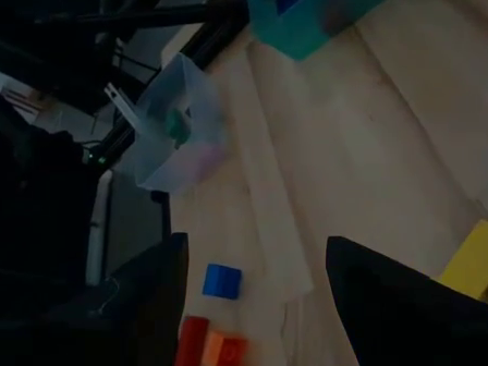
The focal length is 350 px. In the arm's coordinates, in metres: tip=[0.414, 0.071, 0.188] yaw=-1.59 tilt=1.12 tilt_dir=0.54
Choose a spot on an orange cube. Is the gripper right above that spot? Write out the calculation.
Orange cube: pixel (226, 346)
Where the gripper would land: (468, 317)
Gap right in the image ≈ -0.196 m
Gap up in the image ≈ -0.007 m
Image right, in the arm's axes = (cos(yaw), sin(yaw)) = (cos(-1.59), sin(-1.59)) = (-0.019, -1.000)
Image up, in the arm's axes = (-sin(yaw), cos(yaw)) = (1.000, -0.019)
Move = gap right × image right + gap up × image up = -0.196 × (-0.019, -1.000) + (-0.007) × (1.000, -0.019) = (-0.003, 0.196) m
Goal = tip + move = (0.414, 0.071) + (-0.003, 0.196) = (0.411, 0.267) m
Length of the move = √((-0.003)² + 0.196²) = 0.196 m
Lined up (within 0.02 m)? 0.196 ≥ 0.02, so no
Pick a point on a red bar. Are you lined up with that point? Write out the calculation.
Red bar: pixel (194, 330)
Where the gripper would land: (468, 317)
Gap right in the image ≈ -0.251 m
Gap up in the image ≈ 0.013 m (as if seen from straight overhead; perspective puts the point's pixel below the landing spot)
Image right, in the arm's axes = (cos(yaw), sin(yaw)) = (cos(-1.59), sin(-1.59)) = (-0.019, -1.000)
Image up, in the arm's axes = (-sin(yaw), cos(yaw)) = (1.000, -0.019)
Move = gap right × image right + gap up × image up = -0.251 × (-0.019, -1.000) + 0.013 × (1.000, -0.019) = (0.018, 0.251) m
Goal = tip + move = (0.414, 0.071) + (0.018, 0.251) = (0.432, 0.322) m
Length of the move = √(0.018² + 0.251²) = 0.252 m
Lined up (within 0.02 m)? 0.252 ≥ 0.02, so no
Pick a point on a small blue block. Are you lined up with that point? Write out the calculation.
Small blue block: pixel (222, 277)
Where the gripper would land: (468, 317)
Gap right in the image ≈ -0.197 m
Gap up in the image ≈ 0.058 m
Image right, in the arm's axes = (cos(yaw), sin(yaw)) = (cos(-1.59), sin(-1.59)) = (-0.019, -1.000)
Image up, in the arm's axes = (-sin(yaw), cos(yaw)) = (1.000, -0.019)
Move = gap right × image right + gap up × image up = -0.197 × (-0.019, -1.000) + 0.058 × (1.000, -0.019) = (0.062, 0.196) m
Goal = tip + move = (0.414, 0.071) + (0.062, 0.196) = (0.476, 0.267) m
Length of the move = √(0.062² + 0.196²) = 0.206 m
Lined up (within 0.02 m)? 0.206 ≥ 0.02, so no
